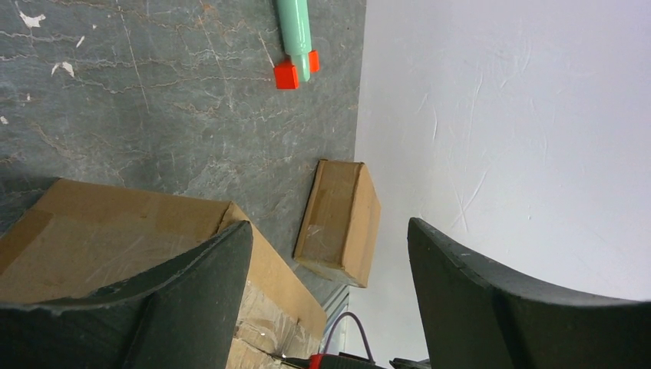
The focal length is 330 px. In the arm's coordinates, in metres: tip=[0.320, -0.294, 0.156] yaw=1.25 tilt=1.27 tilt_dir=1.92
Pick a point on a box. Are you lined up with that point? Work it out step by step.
Box: at (335, 245)
Spot straight below the gripper: (95, 195)
Offset right in the picture ≈ 0.278 m
Offset up in the picture ≈ -0.144 m
Picture right, in the arm's axes = (cos(yaw), sin(yaw)) = (cos(1.25), sin(1.25)) = (0.315, 0.949)
Picture up, in the arm's axes = (-sin(yaw), cos(yaw)) = (-0.949, 0.315)
Move = offset right × picture right + offset up × picture up = 0.278 × (0.315, 0.949) + (-0.144) × (-0.949, 0.315) = (0.224, 0.218) m
Goal = tip + move = (0.320, -0.294) + (0.224, 0.218) = (0.544, -0.076) m
Distance to move = √(0.224² + 0.218²) = 0.313 m
Lined up (within 0.02 m)? 0.313 ≥ 0.02, so no
